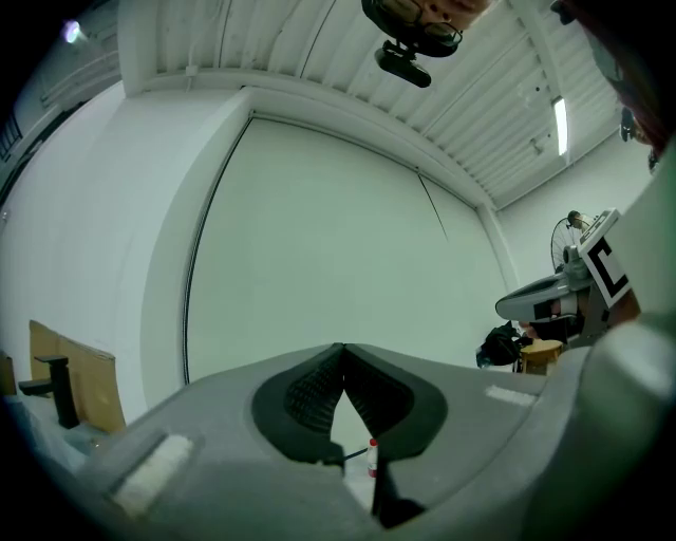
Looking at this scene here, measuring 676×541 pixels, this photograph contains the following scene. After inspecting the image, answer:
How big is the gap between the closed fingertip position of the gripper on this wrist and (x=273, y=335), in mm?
508

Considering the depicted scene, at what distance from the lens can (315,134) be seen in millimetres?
1060

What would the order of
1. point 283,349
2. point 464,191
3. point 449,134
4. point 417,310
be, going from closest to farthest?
point 283,349, point 417,310, point 449,134, point 464,191

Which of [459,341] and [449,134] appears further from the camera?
[449,134]

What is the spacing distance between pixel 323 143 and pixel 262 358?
1.411 meters

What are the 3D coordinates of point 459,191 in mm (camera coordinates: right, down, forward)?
(1788, -1122, 1906)

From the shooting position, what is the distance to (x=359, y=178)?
3.428 feet

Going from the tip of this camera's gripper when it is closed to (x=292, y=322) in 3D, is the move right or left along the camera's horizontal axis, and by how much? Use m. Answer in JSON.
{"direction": "left", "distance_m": 0.183}

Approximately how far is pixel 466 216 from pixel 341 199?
205.7 cm

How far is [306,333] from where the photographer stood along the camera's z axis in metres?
0.563

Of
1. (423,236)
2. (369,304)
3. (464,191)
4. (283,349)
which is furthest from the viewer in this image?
(464,191)

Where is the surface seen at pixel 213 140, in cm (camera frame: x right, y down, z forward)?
(-55.0, -55.7, 47.3)

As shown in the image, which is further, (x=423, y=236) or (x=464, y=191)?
(x=464, y=191)

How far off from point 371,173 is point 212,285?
1245 mm

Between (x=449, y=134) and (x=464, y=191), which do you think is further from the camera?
(x=464, y=191)

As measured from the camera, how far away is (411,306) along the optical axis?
814mm

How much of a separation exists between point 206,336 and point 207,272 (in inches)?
9.05

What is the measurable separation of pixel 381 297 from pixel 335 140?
1305 millimetres

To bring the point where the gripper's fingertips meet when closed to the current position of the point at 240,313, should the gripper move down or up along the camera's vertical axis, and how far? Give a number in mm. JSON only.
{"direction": "down", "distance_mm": 109}

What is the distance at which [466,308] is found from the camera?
1.072 m

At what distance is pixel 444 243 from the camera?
122.6cm

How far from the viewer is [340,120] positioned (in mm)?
1067

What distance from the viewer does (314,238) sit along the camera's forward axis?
0.719 meters

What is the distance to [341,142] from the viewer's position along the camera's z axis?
3.808 feet

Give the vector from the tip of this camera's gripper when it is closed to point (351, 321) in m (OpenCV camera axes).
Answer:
(0.041, 0.177, 0.539)

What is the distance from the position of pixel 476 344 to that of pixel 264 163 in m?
2.003

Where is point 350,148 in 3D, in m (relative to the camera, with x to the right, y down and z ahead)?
(0.089, -1.007, 1.165)
